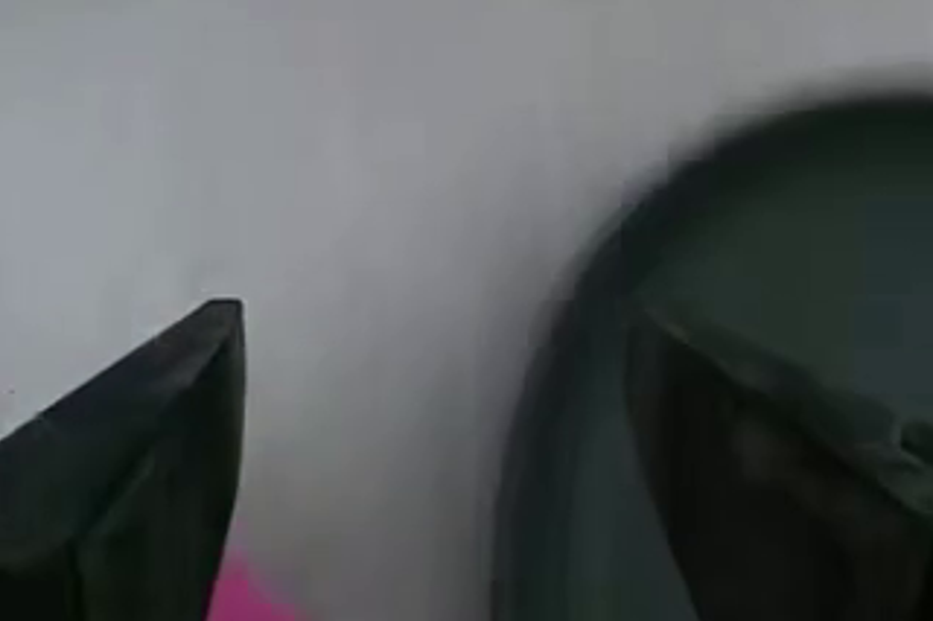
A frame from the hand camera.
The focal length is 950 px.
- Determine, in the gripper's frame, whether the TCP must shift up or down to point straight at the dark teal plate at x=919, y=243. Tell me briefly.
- The gripper should go down.
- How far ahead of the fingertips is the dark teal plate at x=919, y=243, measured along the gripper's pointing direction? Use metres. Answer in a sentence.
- Along the tool axis, the dark teal plate at x=919, y=243 sits beyond the tool tip by 0.097 m.
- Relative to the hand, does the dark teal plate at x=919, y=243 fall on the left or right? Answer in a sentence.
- From the hand's current position, the dark teal plate at x=919, y=243 is to the right.
